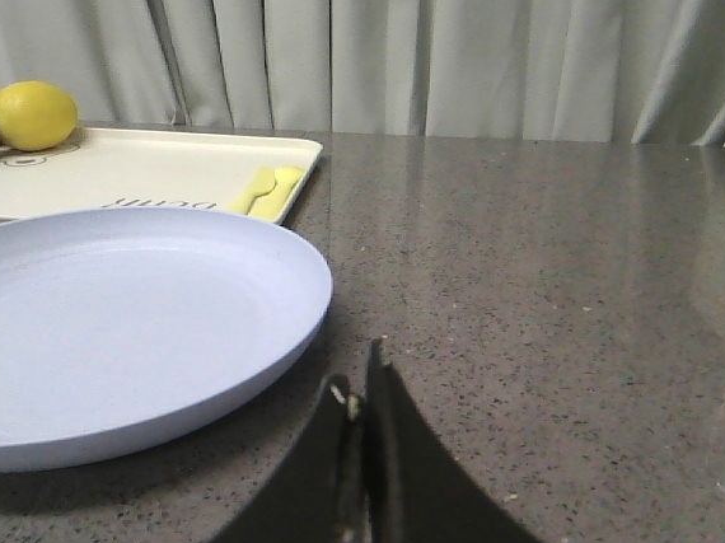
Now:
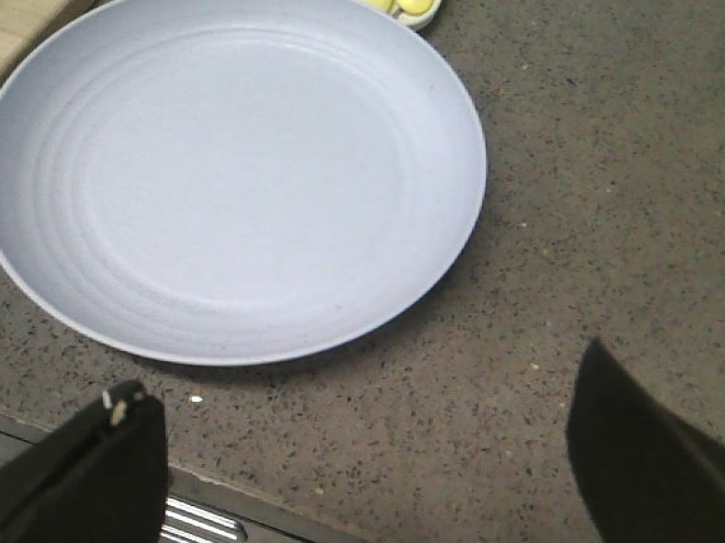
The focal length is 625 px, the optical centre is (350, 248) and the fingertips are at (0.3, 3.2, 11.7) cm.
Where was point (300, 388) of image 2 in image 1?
[159, 499]
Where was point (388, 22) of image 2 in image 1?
[237, 218]
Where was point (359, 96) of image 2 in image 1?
[217, 276]
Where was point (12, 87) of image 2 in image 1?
out of view
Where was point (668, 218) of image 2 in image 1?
[512, 316]
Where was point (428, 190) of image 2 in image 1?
[286, 319]
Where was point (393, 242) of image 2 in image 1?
[257, 360]
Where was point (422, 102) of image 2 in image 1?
[273, 265]
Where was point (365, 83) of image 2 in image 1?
[222, 267]
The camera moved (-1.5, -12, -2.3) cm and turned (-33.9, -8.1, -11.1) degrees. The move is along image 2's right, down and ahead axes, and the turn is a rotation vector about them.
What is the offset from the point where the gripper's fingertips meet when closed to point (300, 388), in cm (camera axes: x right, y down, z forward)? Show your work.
Match in image 1: (159, 499)
Lens distortion: small
With the camera's turn undone = (159, 499) rotated by (33.9, 8.1, 11.1) degrees = (253, 85)
Disparity in y = 85 - 388 = -303 px
Pixels from centre = 85 - 248 = -163 px
Depth = (focal length * move down - pixels from centre * move ahead) / disparity = (625 * (-12) - (-163) * (-2.3)) / (-303) = (-7500 - 374.9) / (-303) = -7874.9 / (-303) = 26.0 cm
Right of the camera = (x - centre x) * depth / focal length = (300 - 350) * 26.0 / 625 = -2.1 cm
Down from the camera = (y - centre y) * depth / focal length = (388 - 248) * 26.0 / 625 = 5.8 cm
From the fingertips = (right, down, depth) - fingertips = (-2.1, 5.8, 26.0) - (0.3, 3.2, 11.7) = (-2.4, 2.6, 14.3) cm
Is that point where the fingertips would close? no
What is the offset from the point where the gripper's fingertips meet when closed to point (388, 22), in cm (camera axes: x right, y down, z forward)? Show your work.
Match in image 1: (237, 218)
Lens distortion: small
With the camera's turn undone = (237, 218) rotated by (33.9, 8.1, 11.1) degrees = (364, -230)
Disparity in y = -230 - 22 = -252 px
Pixels from centre = -230 - 248 = -478 px
Depth = (focal length * move down - pixels from centre * move ahead) / disparity = (625 * (-12) - (-478) * (-2.3)) / (-252) = (-7500 - 1099.4) / (-252) = -8599.4 / (-252) = 34.1 cm
Right of the camera = (x - centre x) * depth / focal length = (388 - 350) * 34.1 / 625 = 2.1 cm
Down from the camera = (y - centre y) * depth / focal length = (22 - 248) * 34.1 / 625 = -12.3 cm
From the fingertips = (right, down, depth) - fingertips = (2.1, -12.3, 34.1) - (0.3, 3.2, 11.7) = (1.8, -15.5, 22.4) cm
Is that point where the fingertips would close? no
